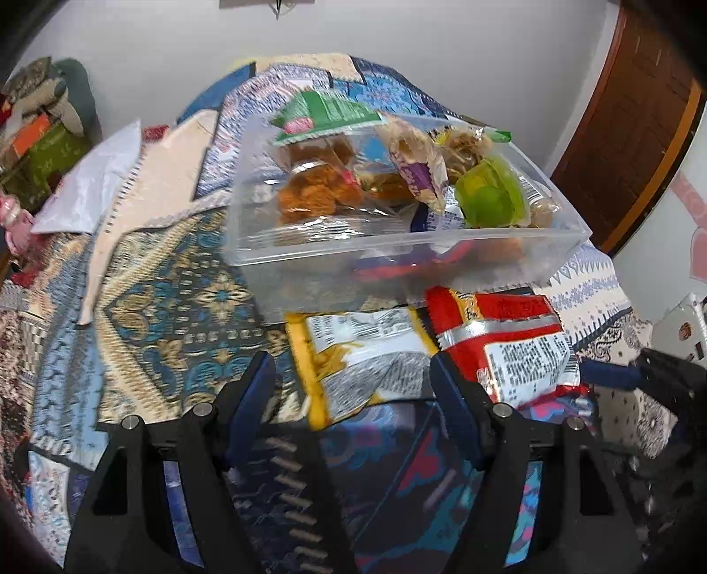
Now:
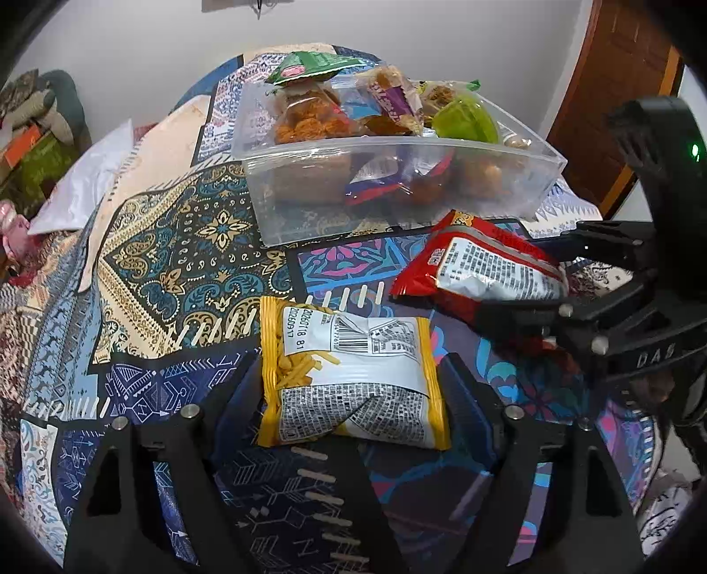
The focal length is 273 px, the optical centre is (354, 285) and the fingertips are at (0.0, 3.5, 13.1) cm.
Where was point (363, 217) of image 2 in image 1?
[370, 292]
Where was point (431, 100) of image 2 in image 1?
[454, 149]
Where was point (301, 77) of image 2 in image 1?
[307, 137]
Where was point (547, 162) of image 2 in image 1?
[571, 236]
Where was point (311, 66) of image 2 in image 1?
[321, 120]
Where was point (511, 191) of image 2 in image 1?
[530, 257]
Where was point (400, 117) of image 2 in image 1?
[421, 192]
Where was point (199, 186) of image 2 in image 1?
[199, 234]
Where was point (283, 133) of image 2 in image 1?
[287, 202]
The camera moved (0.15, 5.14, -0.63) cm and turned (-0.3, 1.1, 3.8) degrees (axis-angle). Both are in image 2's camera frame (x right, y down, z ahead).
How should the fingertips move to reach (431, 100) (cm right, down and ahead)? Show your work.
In image 1: (454, 149)
Lens distortion: too large to triangulate
Depth ≈ 20.4 cm
Right of the camera ≈ 7.2 cm
Down from the camera ≈ -17.2 cm
From the fingertips = (right, down, depth) - fingertips = (7.2, -17.2, 20.4) - (0.0, 3.5, 13.1) = (7.2, -20.7, 7.3) cm
Between the fingers? no
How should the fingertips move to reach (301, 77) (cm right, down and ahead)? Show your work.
In image 1: (307, 137)
Lens distortion: too large to triangulate
Depth ≈ 12.6 cm
Right of the camera ≈ -3.2 cm
Down from the camera ≈ -12.5 cm
From the fingertips = (right, down, depth) - fingertips = (-3.2, -12.5, 12.6) - (0.0, 3.5, 13.1) = (-3.2, -16.0, -0.5) cm
Between the fingers? no
